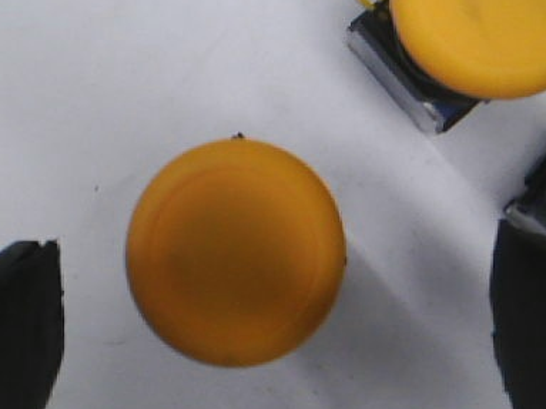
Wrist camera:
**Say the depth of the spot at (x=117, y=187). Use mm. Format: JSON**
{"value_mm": 197}

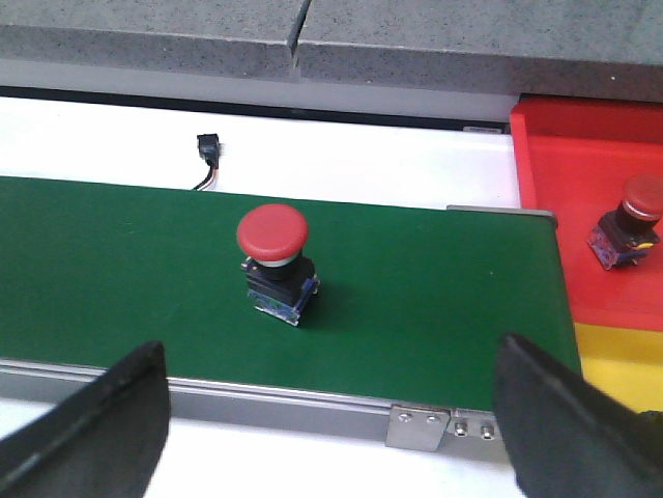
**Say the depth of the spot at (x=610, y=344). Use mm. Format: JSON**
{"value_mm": 363}

